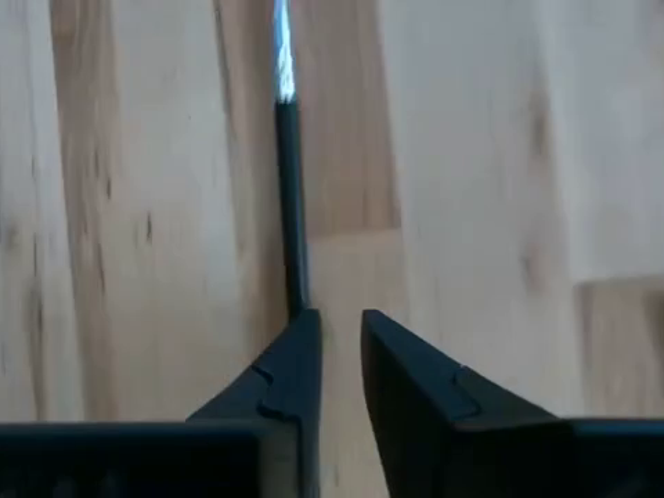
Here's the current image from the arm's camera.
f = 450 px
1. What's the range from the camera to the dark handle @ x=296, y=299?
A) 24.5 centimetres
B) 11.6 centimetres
B
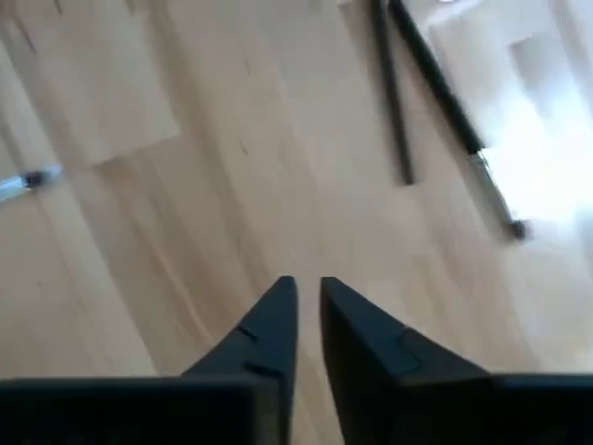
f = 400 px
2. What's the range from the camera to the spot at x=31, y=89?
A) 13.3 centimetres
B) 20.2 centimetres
A
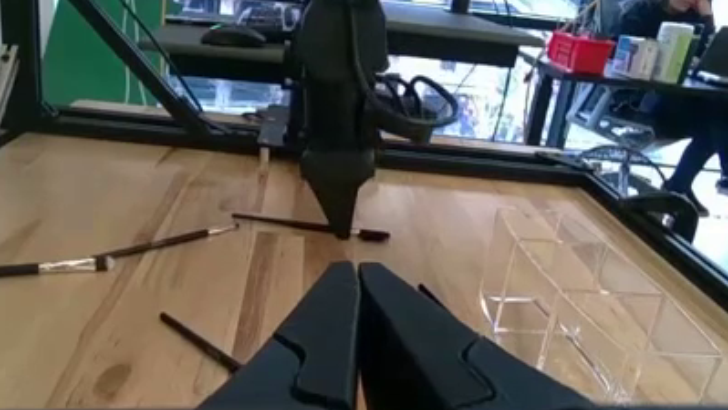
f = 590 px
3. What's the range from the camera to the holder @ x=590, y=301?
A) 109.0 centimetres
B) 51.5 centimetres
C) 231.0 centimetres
B
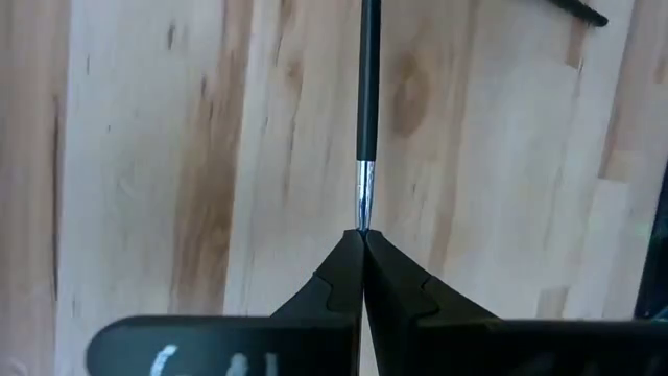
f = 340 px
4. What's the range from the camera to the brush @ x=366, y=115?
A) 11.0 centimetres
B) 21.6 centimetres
A
